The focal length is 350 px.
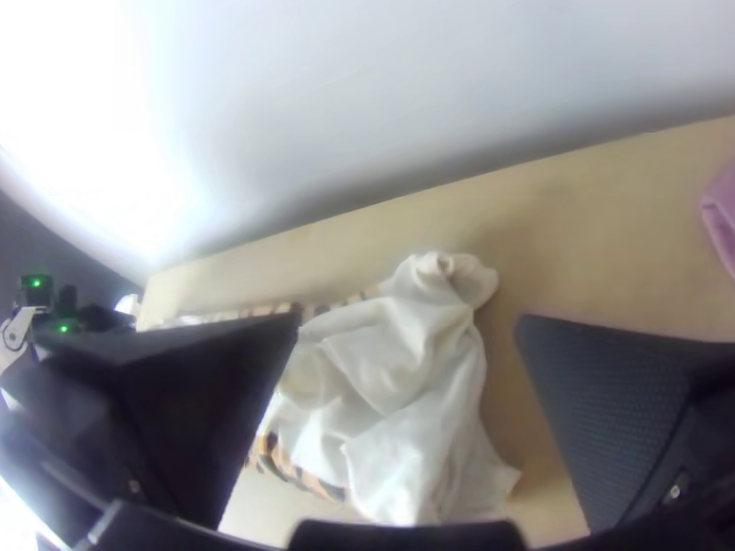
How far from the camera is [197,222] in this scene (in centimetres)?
75.9

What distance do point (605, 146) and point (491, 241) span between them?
0.141 meters

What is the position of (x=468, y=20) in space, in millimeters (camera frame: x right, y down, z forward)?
(94, -250, 268)

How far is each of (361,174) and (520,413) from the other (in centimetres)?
40.4

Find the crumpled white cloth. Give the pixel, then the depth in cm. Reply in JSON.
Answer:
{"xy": [408, 367], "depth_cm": 21.5}

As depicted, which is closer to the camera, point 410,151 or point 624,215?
point 624,215

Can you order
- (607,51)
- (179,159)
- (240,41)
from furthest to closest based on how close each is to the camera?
(179,159) > (240,41) > (607,51)

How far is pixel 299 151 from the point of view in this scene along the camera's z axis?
0.486 metres

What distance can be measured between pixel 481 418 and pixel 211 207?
656mm

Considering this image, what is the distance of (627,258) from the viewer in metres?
0.204

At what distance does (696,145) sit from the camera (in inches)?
7.26

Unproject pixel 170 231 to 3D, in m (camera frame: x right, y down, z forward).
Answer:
(-0.533, -0.103, 0.834)

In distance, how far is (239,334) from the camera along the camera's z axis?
0.264 ft

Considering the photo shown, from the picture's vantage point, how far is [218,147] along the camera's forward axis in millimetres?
503

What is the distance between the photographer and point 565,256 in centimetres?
23.6

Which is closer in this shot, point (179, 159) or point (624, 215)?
point (624, 215)

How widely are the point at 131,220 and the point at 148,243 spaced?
5.04 inches

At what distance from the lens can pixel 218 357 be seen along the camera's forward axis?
0.072 meters
